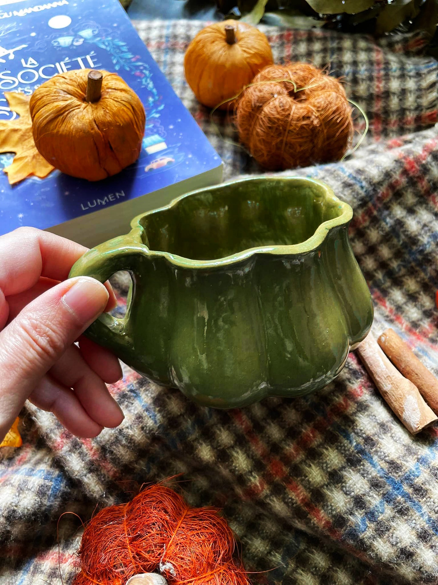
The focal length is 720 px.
Please compute the straight-line distance between the orange raffia pumpkin at column 87, row 123 and the mug handle at column 102, row 272. Answer in cm.
11.9 cm
Depth ordering question: the green leaf at column 292, row 20 in front of the mug handle relative to the camera? (Y/N)
N
Which object, the green ceramic pumpkin mug or the orange raffia pumpkin at column 87, row 123, has more distance to the camera?
The orange raffia pumpkin
I need the actual distance from the green ceramic pumpkin mug at column 238, row 291 to the green leaf at column 292, row 20, not the on-screen one. Answer in cm.
33.2 cm
Compare the depth of the sisal fiber pumpkin at column 294, row 117 and the spot at column 8, row 263; which is closer to the camera?
The spot at column 8, row 263
How much larger is the depth of the spot at column 106, row 185 than that of the spot at column 303, row 206, in cm?
7.2 cm
